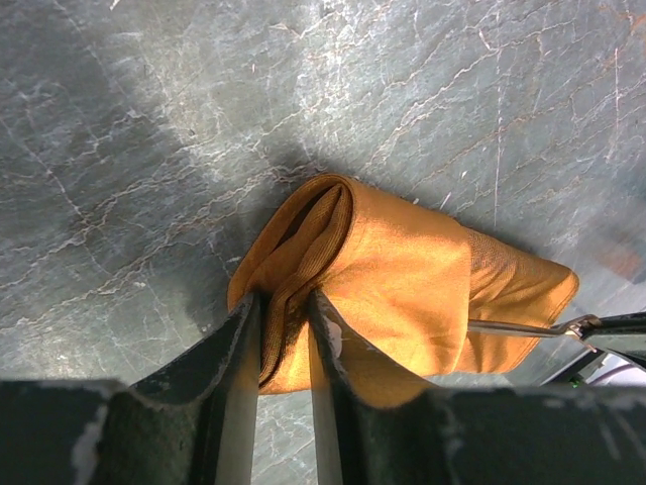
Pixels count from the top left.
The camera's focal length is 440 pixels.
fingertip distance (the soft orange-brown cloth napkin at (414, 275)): 5.3 cm.
